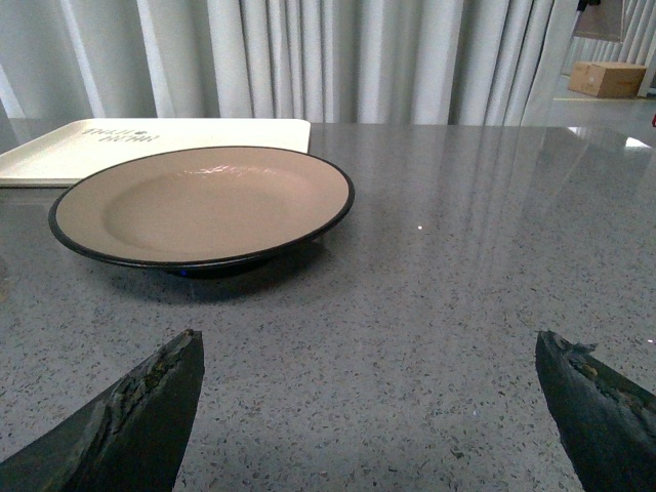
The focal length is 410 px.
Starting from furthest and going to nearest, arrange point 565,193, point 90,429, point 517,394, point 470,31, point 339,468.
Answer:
point 470,31 > point 565,193 > point 517,394 > point 339,468 > point 90,429

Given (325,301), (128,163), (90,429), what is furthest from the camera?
(128,163)

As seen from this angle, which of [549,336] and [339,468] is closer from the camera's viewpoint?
[549,336]

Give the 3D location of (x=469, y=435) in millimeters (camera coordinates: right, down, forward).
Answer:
(67, 87, 191)

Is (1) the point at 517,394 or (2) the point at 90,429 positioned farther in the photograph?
(1) the point at 517,394

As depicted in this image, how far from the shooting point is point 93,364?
22.7cm

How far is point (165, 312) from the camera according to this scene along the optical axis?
26.6cm

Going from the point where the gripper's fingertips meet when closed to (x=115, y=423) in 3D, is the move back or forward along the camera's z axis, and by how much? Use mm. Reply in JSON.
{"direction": "back", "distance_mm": 34}

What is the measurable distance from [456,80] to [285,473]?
698 mm

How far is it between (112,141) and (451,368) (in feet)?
1.881

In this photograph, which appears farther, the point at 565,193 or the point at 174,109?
the point at 174,109

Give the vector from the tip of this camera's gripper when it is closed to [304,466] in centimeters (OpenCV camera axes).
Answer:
(-1.8, 7.2, 7.7)

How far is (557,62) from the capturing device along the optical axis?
0.650 metres

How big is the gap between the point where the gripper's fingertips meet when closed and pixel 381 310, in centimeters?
17.4

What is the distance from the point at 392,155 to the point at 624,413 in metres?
0.512

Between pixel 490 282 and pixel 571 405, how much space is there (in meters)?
0.225

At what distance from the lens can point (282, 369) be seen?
0.737ft

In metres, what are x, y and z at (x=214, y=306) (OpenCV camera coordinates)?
(-0.075, 0.037, 0.271)

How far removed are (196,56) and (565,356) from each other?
29.23 inches

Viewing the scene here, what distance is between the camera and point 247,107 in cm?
70.2

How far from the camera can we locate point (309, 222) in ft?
0.998

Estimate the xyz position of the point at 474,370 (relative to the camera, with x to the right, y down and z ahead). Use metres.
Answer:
(0.081, 0.066, 0.226)

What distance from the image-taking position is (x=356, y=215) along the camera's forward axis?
393mm

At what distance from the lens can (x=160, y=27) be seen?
0.633 metres

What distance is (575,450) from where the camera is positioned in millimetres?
86

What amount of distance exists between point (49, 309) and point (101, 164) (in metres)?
0.301

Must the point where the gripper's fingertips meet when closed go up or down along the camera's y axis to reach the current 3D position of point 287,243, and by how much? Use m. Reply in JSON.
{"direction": "up", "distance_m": 0.027}
